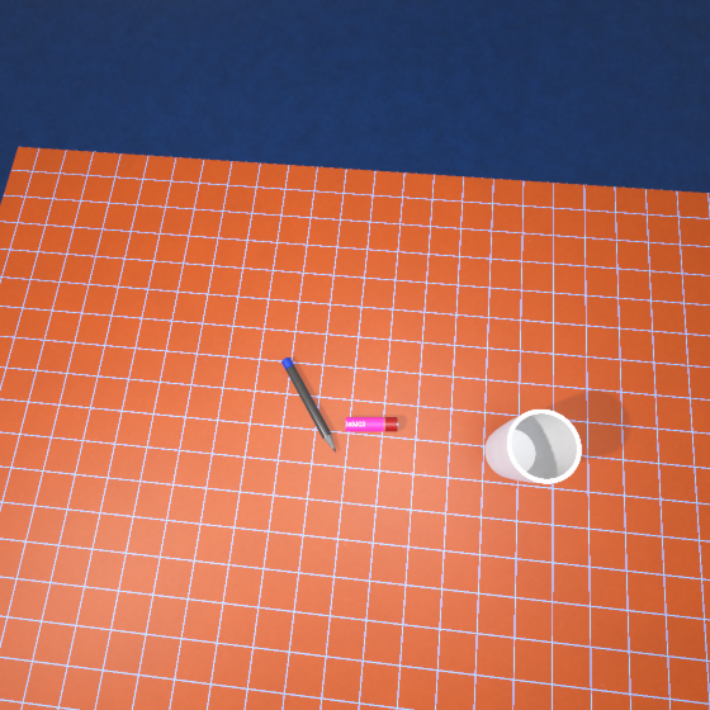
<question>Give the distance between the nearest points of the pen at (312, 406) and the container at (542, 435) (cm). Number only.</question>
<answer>14.2</answer>
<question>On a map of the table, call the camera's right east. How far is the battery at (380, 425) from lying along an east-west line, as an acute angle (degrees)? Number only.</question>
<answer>0</answer>
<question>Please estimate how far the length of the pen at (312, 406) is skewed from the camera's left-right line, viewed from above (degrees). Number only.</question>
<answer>61</answer>
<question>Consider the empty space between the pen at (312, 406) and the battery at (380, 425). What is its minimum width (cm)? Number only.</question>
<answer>1.4</answer>
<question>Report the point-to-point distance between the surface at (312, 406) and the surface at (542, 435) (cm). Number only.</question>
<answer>21.4</answer>
